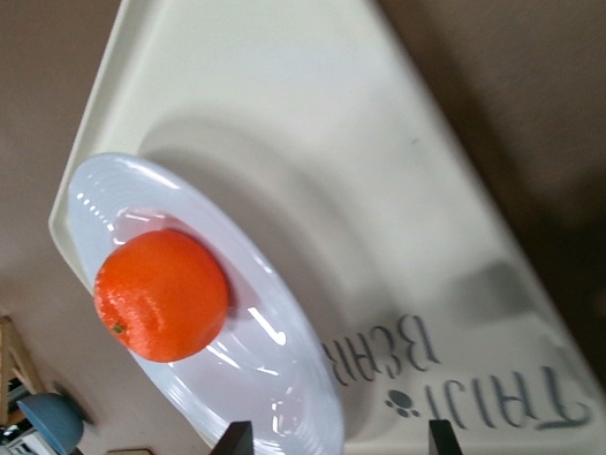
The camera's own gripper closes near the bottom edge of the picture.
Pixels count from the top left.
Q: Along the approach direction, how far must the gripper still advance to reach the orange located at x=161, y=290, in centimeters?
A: 7.1
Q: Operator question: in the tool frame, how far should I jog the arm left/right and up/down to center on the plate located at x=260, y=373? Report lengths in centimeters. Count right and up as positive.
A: -6.1, -2.2
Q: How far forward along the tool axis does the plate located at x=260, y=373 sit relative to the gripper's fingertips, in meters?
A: 0.134
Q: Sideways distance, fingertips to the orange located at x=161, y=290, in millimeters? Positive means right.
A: -96
